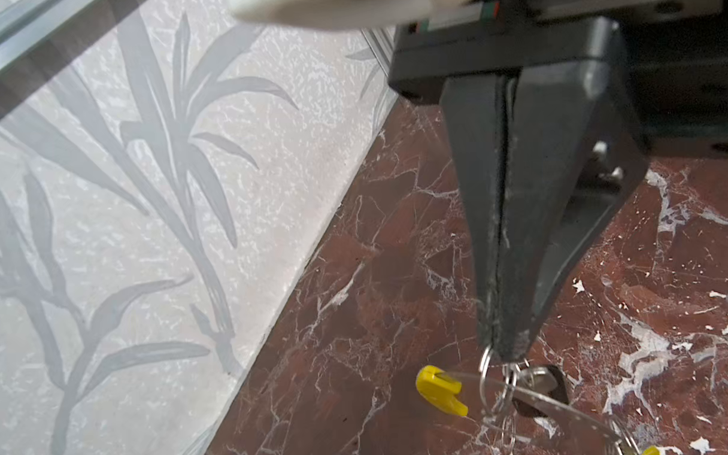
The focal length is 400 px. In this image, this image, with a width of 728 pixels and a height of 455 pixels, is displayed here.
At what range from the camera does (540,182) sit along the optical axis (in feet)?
0.335

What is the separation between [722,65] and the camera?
90 millimetres

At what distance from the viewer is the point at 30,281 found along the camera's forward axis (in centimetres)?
43.7

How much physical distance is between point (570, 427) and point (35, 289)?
0.513 metres

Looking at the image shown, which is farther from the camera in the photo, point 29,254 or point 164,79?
point 164,79

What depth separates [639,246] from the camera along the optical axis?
33.6 centimetres

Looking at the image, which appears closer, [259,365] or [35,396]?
[35,396]

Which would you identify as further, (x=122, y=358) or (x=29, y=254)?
(x=122, y=358)

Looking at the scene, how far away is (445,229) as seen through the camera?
497 mm

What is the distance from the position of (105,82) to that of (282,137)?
233 mm

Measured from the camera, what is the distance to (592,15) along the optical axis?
0.099m

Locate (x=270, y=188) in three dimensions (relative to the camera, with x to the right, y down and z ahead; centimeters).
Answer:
(-13.7, -5.3, 64.1)

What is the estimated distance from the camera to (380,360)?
0.430 meters

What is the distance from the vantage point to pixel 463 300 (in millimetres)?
414

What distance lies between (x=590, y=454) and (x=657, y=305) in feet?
0.405

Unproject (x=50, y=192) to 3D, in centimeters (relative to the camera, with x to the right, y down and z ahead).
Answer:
(-31.6, -3.2, 45.4)

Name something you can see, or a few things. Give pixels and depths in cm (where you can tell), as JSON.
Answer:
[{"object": "wall", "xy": [83, 266], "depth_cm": 47.0}, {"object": "keyring", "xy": [486, 382]}, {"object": "black fob", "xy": [550, 381]}]

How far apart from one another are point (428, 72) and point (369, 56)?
29.21 inches
